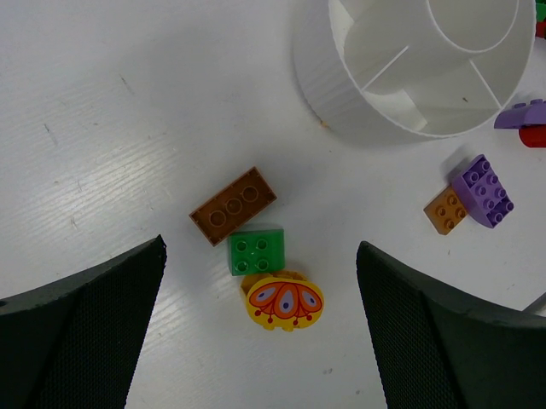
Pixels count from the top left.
In the camera image, does the purple brick seen at column 480, row 192 fail to be on the gripper's left?
yes
To bring the purple brick seen at column 480, row 192 and the gripper together by moving only the gripper, which way should it go in the camera view: left or right?
right
